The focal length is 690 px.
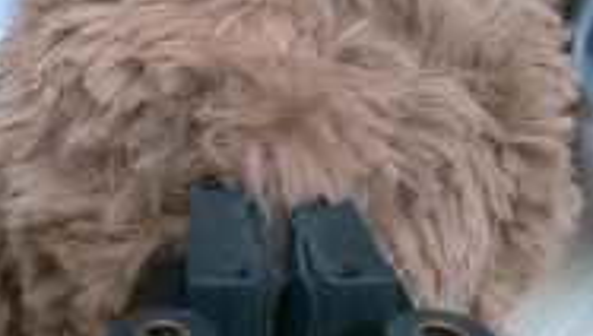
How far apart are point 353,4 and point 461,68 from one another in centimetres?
2.4

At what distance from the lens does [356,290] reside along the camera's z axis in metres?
0.081

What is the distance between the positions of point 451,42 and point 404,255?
0.156 feet

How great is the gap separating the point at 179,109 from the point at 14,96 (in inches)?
1.20

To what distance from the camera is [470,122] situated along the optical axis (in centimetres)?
12.6

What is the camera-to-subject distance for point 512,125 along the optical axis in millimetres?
134

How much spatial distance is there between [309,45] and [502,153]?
0.133 feet

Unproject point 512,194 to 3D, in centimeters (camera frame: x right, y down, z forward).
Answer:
(3.8, 0.5, 13.1)

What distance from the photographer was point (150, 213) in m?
0.102

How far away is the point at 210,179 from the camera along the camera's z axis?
0.103m

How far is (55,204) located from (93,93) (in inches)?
0.72

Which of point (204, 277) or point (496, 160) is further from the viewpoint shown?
point (496, 160)

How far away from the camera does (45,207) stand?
9.9 cm

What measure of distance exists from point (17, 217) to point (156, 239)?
21mm

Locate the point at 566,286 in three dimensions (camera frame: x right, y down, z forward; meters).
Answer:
(0.086, 0.039, 0.236)

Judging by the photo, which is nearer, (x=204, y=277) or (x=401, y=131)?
(x=204, y=277)

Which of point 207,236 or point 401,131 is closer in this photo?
point 207,236

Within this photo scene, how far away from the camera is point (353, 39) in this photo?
128 mm

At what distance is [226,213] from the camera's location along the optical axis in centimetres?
9.3

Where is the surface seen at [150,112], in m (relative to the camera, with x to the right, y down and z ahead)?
(-0.023, -0.009, 0.106)

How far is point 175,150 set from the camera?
0.105 metres
